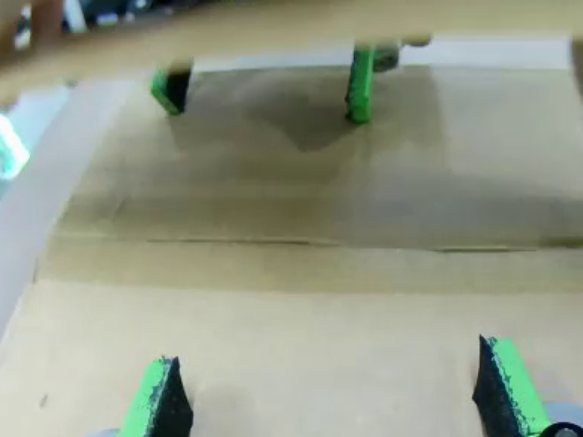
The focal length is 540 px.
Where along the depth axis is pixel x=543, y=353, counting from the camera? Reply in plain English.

In this image, the depth of pixel x=543, y=353 is roughly 25.1 centimetres.

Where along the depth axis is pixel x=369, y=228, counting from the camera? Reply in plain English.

In this image, the depth of pixel x=369, y=228 is roughly 32.9 centimetres.

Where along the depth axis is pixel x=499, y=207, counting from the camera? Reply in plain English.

In this image, the depth of pixel x=499, y=207 is roughly 32.6 centimetres.

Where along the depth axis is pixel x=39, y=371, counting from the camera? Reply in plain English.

In this image, the depth of pixel x=39, y=371 is roughly 28.6 centimetres.

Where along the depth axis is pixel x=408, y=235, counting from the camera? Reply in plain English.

In this image, the depth of pixel x=408, y=235 is roughly 32.1 centimetres.

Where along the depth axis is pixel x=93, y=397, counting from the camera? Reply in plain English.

In this image, the depth of pixel x=93, y=397 is roughly 27.0 centimetres.

